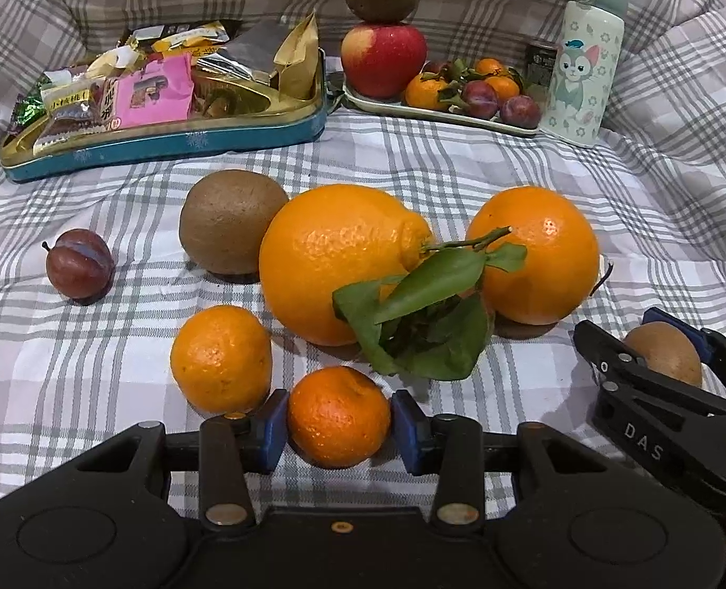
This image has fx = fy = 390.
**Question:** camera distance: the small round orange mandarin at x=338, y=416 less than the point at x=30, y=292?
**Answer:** Yes.

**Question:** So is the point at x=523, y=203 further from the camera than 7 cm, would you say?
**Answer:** Yes.

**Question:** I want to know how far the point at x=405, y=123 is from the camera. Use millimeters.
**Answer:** 304 mm.

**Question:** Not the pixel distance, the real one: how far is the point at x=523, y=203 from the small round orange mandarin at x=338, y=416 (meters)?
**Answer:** 0.12 m.

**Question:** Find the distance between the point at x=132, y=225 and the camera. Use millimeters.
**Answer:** 211 mm.

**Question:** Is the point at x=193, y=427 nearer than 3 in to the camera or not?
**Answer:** No.

